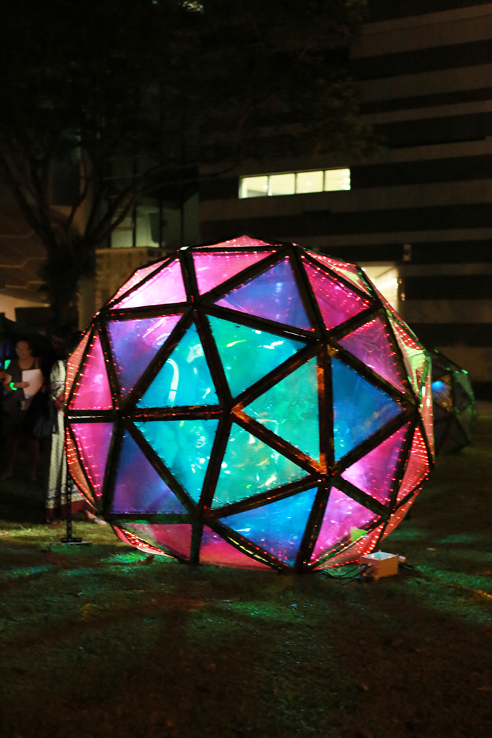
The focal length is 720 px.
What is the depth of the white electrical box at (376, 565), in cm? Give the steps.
Edges: (359, 563), (398, 563)
True size: about 27.2 cm
Size in the image = 398 - 359 = 39 px
Distance from the camera = focal length * true size / size in the image = 720 * 27.2 / 39 = 502.2 cm
